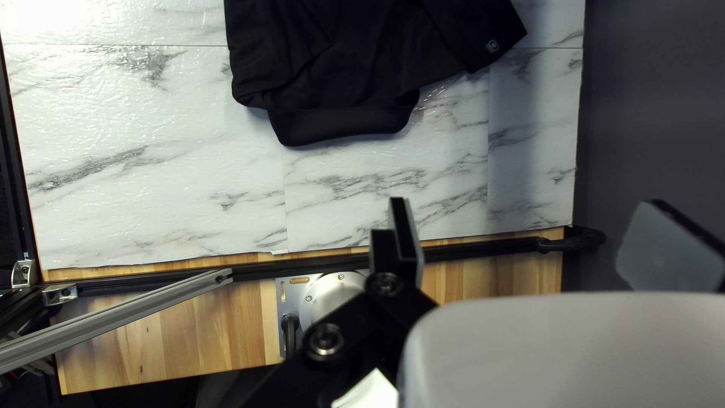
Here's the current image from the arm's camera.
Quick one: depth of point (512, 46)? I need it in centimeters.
56.0 cm

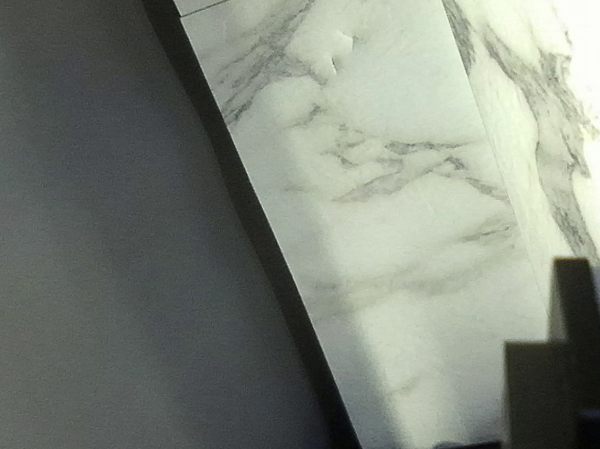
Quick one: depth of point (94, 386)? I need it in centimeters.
52.4 cm

